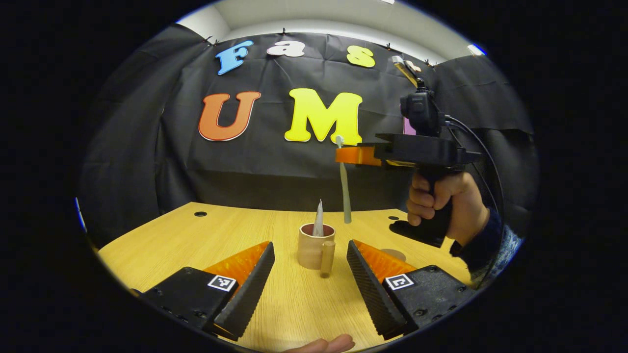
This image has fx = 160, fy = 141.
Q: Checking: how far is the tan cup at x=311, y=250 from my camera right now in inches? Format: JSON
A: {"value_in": 11.7}
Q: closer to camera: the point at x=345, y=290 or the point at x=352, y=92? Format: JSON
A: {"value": "point at x=345, y=290"}
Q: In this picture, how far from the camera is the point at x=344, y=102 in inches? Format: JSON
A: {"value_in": 26.7}
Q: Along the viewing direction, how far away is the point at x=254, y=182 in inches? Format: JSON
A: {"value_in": 25.9}
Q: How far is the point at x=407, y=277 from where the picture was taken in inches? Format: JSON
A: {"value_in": 2.4}
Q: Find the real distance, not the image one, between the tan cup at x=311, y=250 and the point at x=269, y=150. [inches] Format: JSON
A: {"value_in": 20.0}
